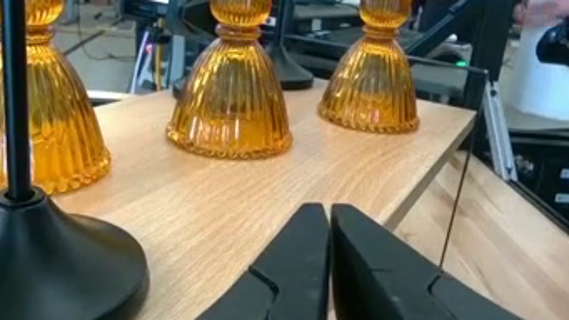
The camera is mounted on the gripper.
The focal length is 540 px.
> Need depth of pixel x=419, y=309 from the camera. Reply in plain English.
The camera is 2.6 inches from pixel x=419, y=309.
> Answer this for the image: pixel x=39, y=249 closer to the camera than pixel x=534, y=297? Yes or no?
Yes.
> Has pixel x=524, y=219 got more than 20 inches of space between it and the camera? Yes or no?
Yes.
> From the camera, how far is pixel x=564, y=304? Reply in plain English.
Roughly 17.7 inches from the viewpoint.
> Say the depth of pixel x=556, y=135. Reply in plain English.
35.4 inches.
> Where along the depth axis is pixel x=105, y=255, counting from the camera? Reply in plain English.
6.2 inches or so.
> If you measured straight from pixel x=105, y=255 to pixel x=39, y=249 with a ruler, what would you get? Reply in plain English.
~0.8 inches
